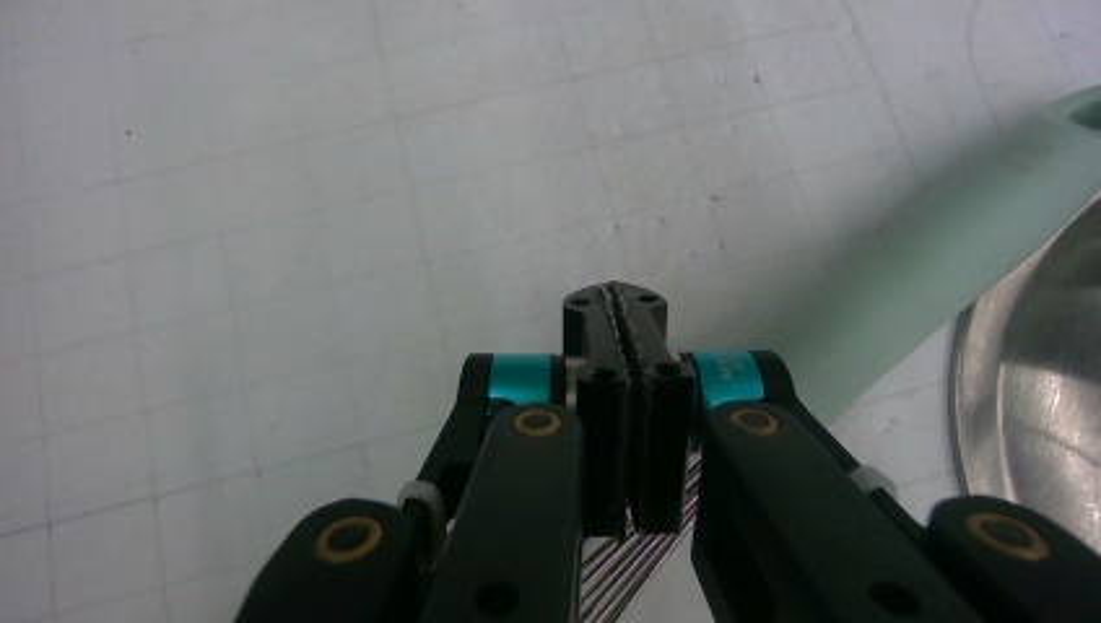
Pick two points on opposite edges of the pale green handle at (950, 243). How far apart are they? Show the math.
Real span ≈ 2.4 cm
Edges: (915, 201), (987, 287)
Span in the image = sqrt((987 - 915)^2 + (287 - 201)^2) = 112 px
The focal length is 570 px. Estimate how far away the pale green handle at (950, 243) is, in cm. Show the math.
Distance from the camera = focal length * real span / span in the image = 570 * 2.4 / 112 = 12.2 cm
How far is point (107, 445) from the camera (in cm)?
12.7
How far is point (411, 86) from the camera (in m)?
0.144
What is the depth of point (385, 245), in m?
0.135
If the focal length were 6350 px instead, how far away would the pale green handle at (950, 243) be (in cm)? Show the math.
Distance from the camera = focal length * real span / span in the image = 6350 * 2.4 / 112 = 136.1 cm
